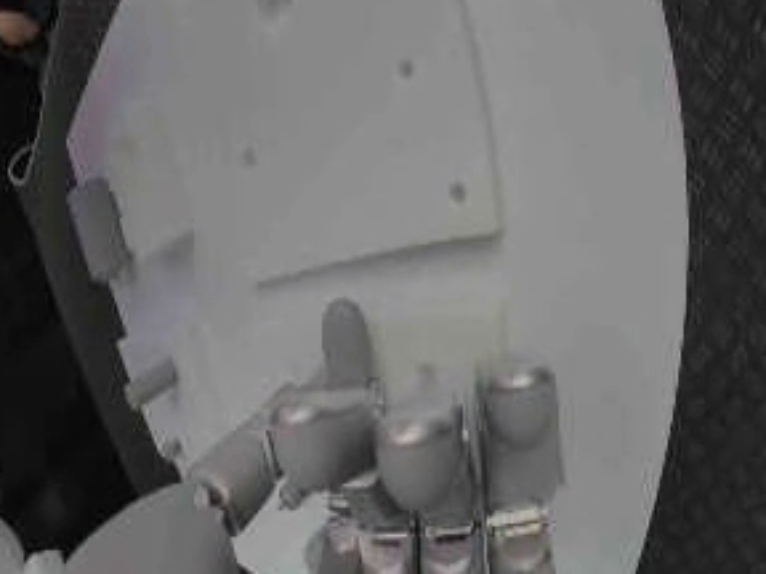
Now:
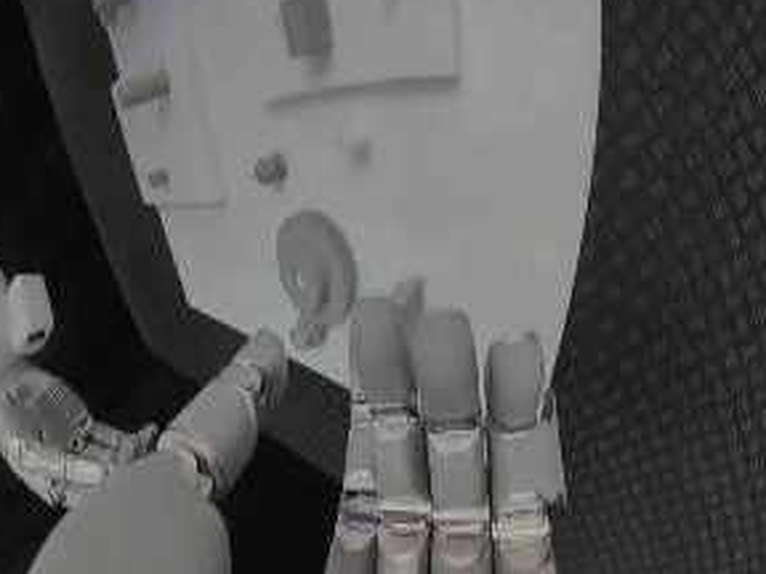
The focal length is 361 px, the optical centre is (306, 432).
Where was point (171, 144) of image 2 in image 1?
[185, 426]
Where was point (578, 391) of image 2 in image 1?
out of view
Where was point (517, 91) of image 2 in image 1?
[571, 482]
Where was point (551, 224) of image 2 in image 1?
out of view
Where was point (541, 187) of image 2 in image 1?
[588, 562]
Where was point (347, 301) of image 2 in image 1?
out of view
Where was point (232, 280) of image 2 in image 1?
[257, 551]
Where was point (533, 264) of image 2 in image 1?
out of view
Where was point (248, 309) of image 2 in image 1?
out of view
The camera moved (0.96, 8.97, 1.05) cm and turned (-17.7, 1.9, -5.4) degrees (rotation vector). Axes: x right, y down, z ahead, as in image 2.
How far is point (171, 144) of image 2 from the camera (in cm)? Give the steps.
Match in image 1: (185, 426)
Lens distortion: too large to triangulate
Depth by eye ≈ 23.8 cm
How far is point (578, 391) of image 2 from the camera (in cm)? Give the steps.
Match in image 1: out of view, so can't triangulate
Depth by eye ≈ 14.0 cm
